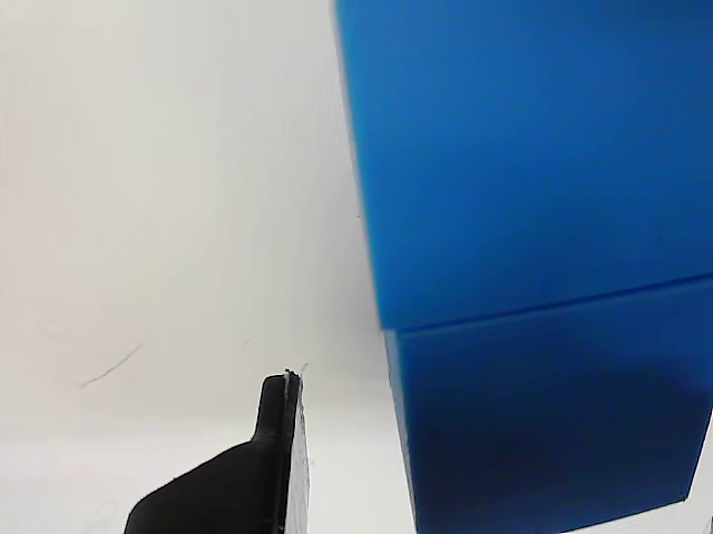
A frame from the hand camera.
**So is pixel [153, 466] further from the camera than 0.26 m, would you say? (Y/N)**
N

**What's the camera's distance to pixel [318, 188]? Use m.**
0.153 m

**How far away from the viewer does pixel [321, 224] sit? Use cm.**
15.7 cm

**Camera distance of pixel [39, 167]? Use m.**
0.143 m

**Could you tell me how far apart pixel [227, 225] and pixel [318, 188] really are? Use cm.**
2.0 cm

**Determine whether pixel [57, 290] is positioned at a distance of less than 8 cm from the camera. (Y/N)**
N

